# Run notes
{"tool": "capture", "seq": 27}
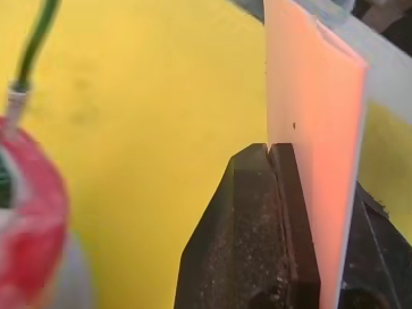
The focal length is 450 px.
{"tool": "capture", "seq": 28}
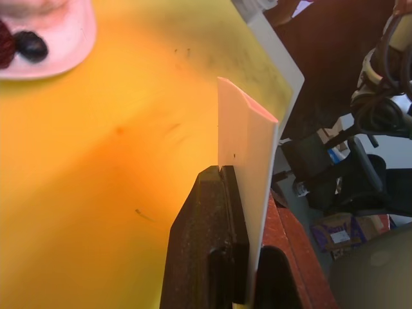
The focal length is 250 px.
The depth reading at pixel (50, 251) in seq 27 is 13.5 cm.
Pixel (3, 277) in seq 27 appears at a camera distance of 12.0 cm.
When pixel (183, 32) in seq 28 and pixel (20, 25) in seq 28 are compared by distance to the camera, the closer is pixel (20, 25) in seq 28.
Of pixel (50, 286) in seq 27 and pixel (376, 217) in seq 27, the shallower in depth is pixel (376, 217) in seq 27.
